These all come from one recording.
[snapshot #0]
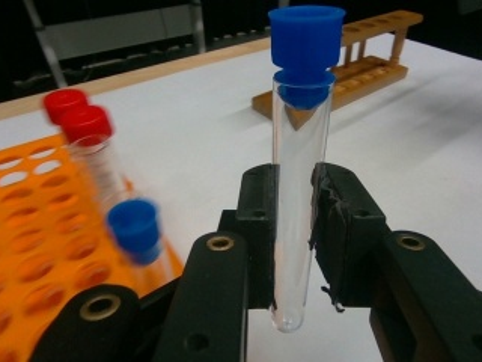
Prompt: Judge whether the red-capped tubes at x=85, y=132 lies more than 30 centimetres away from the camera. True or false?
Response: False

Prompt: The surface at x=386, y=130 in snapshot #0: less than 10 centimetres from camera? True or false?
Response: False

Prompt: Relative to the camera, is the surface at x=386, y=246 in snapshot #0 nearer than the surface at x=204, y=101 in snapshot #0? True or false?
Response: True

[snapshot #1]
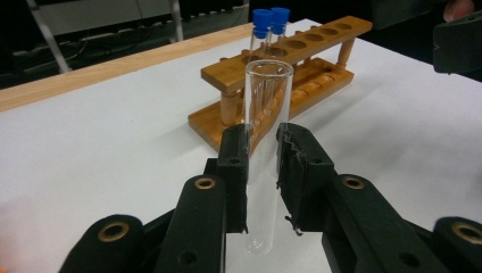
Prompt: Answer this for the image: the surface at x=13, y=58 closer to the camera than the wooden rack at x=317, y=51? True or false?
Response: False

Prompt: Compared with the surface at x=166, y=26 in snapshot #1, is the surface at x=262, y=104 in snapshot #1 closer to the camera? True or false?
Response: True

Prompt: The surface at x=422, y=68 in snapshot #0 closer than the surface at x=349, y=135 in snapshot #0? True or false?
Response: False

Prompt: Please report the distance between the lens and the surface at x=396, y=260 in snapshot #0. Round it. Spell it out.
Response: Six centimetres

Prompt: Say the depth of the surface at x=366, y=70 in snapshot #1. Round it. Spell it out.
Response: Forty centimetres

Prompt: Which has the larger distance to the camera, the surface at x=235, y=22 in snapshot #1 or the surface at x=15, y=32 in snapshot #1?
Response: The surface at x=235, y=22 in snapshot #1

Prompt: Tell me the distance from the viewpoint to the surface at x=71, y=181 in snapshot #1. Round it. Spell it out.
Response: Twenty-two centimetres

